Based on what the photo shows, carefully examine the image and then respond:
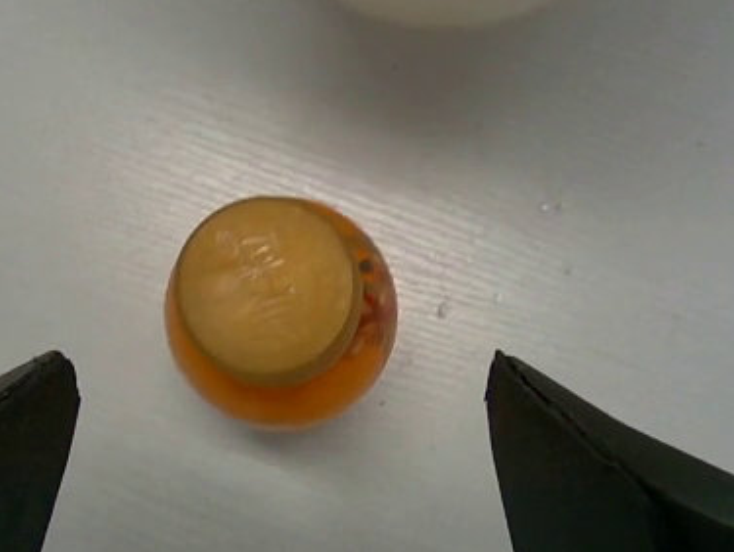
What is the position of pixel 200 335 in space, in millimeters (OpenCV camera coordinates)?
(-34, 12, 154)

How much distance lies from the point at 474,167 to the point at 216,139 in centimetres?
9.5

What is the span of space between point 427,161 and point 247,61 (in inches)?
3.03

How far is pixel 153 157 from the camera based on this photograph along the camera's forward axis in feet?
0.91

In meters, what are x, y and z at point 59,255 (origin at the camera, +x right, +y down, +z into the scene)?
(-0.111, -0.008, 0.270)

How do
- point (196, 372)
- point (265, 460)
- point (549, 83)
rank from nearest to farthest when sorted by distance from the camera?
point (196, 372)
point (265, 460)
point (549, 83)

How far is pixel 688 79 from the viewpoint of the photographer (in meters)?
0.29

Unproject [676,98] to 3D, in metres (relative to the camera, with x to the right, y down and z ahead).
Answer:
(0.114, -0.066, 0.292)

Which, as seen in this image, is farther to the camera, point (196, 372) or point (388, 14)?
point (388, 14)

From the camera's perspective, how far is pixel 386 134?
28.4 centimetres

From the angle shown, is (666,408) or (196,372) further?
(666,408)

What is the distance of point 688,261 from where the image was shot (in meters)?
0.28

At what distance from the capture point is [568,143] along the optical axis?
28.7 cm

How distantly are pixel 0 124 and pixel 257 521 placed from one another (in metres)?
0.17

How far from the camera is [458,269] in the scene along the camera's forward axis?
27.8 centimetres

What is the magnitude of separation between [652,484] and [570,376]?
19.2cm

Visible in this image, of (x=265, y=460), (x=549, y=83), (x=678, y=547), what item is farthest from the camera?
(x=549, y=83)

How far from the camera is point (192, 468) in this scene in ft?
0.86

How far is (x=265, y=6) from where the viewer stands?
289 millimetres

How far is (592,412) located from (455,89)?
19.5 centimetres

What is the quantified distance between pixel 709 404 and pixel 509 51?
0.15 m

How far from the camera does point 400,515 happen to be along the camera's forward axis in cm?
26.4
